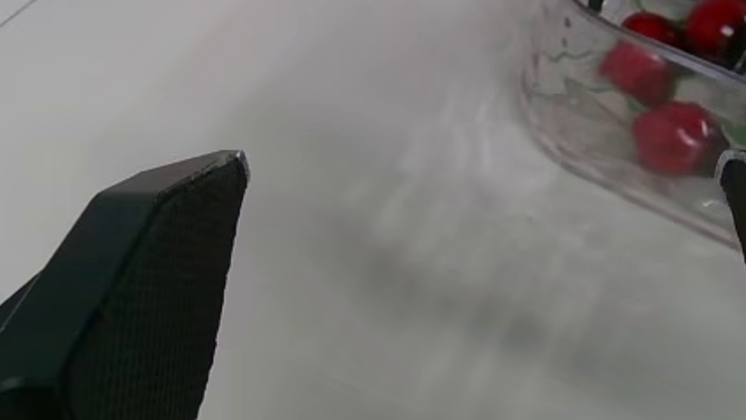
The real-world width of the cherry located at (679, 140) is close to 0.03 meters.
